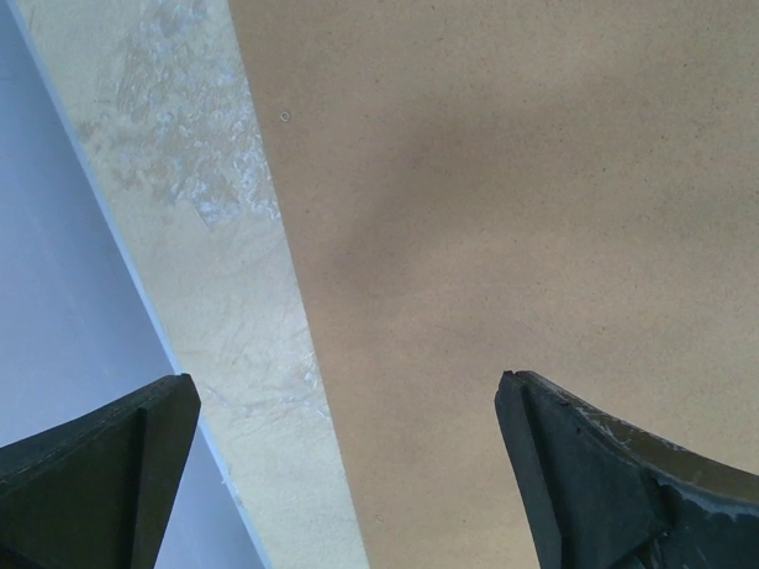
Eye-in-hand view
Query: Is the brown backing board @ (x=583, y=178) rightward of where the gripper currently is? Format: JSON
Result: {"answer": true}
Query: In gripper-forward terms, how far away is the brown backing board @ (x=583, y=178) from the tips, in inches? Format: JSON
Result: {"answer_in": 3.1}
